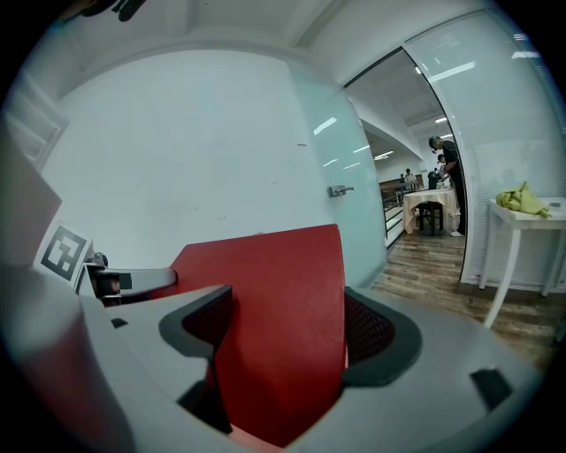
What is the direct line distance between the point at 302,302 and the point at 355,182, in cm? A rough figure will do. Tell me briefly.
The estimated distance from the point at 355,182 to the point at 302,302 is 122 centimeters.

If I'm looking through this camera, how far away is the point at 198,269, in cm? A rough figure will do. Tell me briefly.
The point at 198,269 appears at a camera distance of 12 centimeters.

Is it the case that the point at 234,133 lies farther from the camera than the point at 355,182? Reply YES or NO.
NO.

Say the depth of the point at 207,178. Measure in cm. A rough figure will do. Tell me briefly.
The range from the camera to the point at 207,178 is 63 centimeters.

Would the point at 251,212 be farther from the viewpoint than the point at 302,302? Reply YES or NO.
YES.

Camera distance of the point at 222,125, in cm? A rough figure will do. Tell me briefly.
In this image, the depth of the point at 222,125 is roughly 65 centimeters.

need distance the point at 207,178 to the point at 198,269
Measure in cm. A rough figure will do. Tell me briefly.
Measured point to point, the point at 207,178 and the point at 198,269 are 67 centimeters apart.

